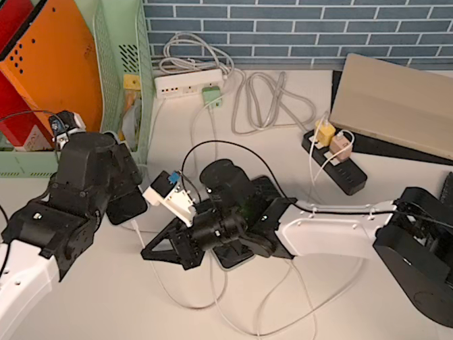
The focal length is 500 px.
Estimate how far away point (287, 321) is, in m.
0.85
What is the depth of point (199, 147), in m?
0.83
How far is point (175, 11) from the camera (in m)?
1.15
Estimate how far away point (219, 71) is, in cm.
116.8
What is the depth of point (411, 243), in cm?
52.2
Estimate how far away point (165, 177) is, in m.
0.79
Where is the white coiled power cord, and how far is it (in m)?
(258, 98), 1.179 m
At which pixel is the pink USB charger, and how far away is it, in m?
(341, 145), 1.000 m
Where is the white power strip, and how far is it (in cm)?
(183, 85), 114.9 cm
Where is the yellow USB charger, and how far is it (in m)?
(324, 132), 1.025 m
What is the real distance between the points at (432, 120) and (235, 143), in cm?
53.2
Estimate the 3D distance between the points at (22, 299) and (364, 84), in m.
0.95
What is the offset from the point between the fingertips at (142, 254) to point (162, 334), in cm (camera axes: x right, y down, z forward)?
3.2, 13.6, 1.0
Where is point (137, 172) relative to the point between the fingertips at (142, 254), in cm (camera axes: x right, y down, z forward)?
0.6, -14.4, -7.6
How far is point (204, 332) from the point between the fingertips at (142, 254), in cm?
16.9
